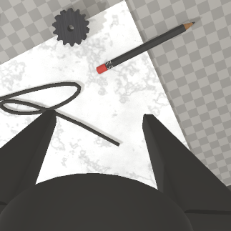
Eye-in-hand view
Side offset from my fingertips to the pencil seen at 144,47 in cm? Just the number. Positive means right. +5.3
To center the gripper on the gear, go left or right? left
